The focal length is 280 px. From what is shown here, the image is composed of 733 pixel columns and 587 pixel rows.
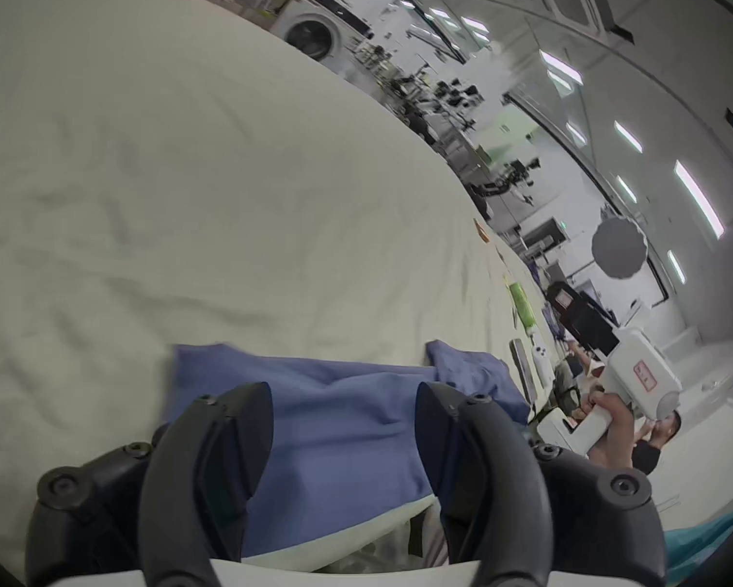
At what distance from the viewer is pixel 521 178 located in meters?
3.842

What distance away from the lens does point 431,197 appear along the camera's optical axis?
68.0 centimetres

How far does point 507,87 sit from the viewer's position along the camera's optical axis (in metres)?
5.286

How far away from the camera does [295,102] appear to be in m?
0.402

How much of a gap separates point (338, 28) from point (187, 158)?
2.019 meters

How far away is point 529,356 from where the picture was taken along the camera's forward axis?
0.708 metres

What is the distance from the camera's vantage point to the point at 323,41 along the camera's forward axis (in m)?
1.408

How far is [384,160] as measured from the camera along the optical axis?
56.2 centimetres

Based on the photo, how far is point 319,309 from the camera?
0.233m

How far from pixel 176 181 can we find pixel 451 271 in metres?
0.472

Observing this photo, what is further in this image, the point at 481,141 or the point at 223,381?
the point at 481,141

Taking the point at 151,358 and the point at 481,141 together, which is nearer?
the point at 151,358

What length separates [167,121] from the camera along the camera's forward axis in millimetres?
182

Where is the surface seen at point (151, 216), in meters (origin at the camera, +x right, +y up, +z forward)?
(-0.151, 0.051, 0.148)

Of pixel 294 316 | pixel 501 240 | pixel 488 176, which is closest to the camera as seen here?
pixel 294 316

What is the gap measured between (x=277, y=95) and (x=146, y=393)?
470 mm

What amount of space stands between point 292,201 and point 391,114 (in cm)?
98.2

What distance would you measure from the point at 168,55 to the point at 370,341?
1.537 ft

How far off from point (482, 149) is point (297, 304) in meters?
5.665

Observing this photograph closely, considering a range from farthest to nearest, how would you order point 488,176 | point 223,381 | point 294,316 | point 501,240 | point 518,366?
point 488,176, point 501,240, point 518,366, point 294,316, point 223,381

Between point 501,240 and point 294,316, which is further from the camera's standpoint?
point 501,240

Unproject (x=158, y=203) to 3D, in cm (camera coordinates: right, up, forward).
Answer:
(-15.3, 6.3, 15.6)

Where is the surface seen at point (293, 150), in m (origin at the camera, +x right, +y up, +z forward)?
(-0.095, 0.187, 0.319)
